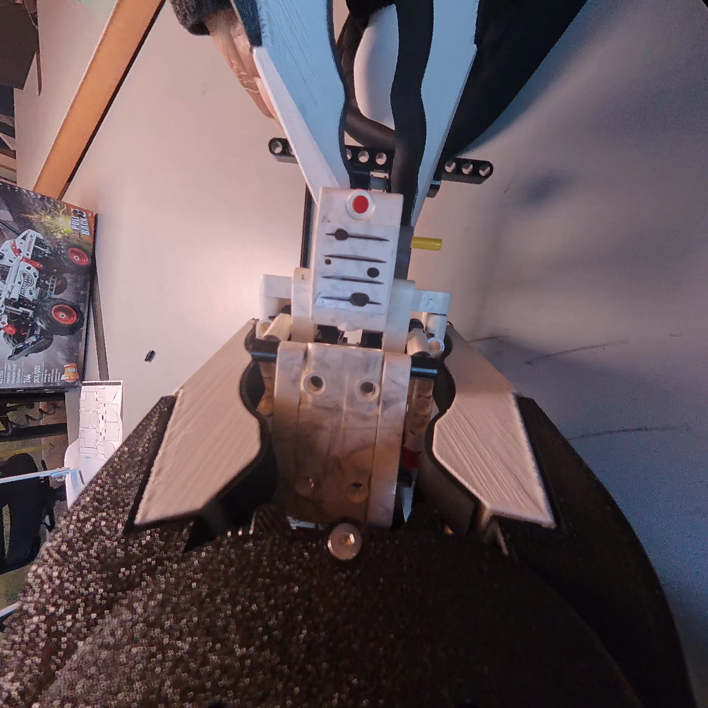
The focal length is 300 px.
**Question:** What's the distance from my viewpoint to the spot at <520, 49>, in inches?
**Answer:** 5.4 in

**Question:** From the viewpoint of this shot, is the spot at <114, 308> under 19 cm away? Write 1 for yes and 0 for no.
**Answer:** 0

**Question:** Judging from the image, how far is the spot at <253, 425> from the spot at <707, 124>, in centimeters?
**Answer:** 19.9 cm

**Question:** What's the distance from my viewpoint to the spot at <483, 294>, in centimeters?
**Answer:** 15.6 cm

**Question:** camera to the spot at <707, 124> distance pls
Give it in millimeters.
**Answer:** 115 mm

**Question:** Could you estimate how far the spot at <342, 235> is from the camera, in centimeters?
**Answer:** 8.7 cm

